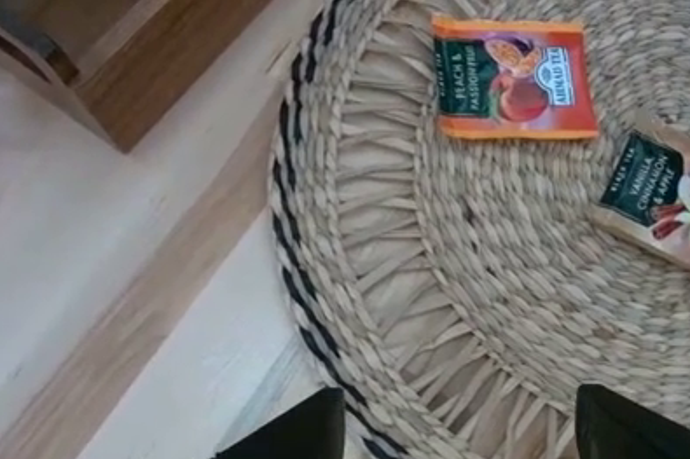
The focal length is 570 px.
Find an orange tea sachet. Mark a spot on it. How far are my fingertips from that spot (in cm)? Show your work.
Where the fingertips would meet: pixel (464, 414), depth ≈ 11.0 cm
Orange tea sachet: pixel (510, 68), depth ≈ 26.5 cm
Forward = object depth − fingertip depth = 26.5 − 11.0 = 15.5 cm
Right of the fingertips ≈ 3.6 cm
Down from the fingertips ≈ -13.5 cm
Straight-line distance = √(forward² + right² + down²) = √(15.5² + 3.6² + (-13.5)²) = 20.9 cm
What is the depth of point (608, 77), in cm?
27.5
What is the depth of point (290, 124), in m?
0.255
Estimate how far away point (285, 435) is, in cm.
8.4
